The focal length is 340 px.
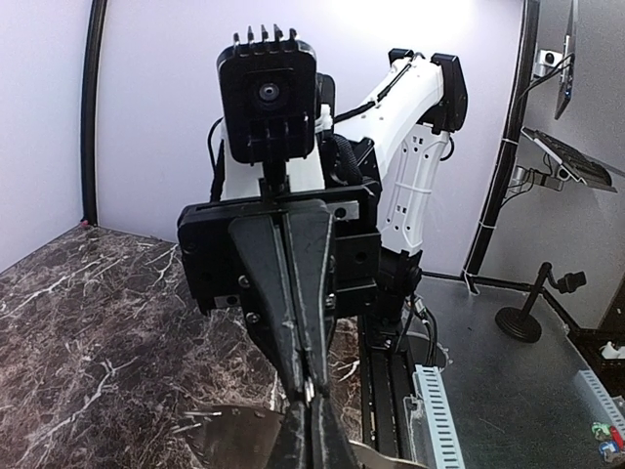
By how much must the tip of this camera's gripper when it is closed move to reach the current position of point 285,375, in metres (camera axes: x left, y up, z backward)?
(0.008, 0.010, -0.006)

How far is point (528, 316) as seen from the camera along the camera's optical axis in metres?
0.60

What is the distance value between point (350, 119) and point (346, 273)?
0.651 feet

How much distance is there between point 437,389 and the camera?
42.7 cm

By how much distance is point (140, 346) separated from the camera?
1.394ft

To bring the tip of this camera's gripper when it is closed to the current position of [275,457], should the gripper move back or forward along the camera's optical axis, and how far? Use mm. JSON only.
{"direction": "back", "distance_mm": 29}

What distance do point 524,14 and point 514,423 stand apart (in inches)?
31.28

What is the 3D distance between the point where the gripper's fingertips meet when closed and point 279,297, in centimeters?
4.2

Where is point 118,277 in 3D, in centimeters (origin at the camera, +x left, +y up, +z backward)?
(35.3, -7.8, -56.9)

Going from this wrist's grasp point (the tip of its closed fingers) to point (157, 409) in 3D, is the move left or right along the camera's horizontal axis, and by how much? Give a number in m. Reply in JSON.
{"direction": "left", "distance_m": 0.177}

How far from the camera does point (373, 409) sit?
0.39 metres

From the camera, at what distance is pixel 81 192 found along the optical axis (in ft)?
2.52

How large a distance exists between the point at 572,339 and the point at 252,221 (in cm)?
77.3

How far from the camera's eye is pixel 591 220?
0.85 meters

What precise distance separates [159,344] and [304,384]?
0.41 m

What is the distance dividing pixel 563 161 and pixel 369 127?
505 millimetres

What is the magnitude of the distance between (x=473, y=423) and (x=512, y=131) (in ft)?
1.93

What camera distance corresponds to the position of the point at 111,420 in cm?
30.2

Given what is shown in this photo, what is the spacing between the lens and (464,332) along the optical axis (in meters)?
0.56

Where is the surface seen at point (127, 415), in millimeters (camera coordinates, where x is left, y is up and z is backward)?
(206, -209, -315)

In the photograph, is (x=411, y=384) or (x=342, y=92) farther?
(x=342, y=92)

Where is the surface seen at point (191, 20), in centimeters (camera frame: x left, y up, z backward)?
(25.3, 48.5, -61.7)

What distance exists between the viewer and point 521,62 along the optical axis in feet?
1.82

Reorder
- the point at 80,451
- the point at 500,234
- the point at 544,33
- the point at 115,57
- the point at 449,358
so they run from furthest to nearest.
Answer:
the point at 500,234 > the point at 115,57 > the point at 544,33 > the point at 449,358 > the point at 80,451

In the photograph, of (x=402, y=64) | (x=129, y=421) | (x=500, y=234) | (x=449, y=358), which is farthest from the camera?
(x=500, y=234)

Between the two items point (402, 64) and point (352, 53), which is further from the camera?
point (352, 53)

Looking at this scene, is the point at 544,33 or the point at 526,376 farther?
the point at 544,33
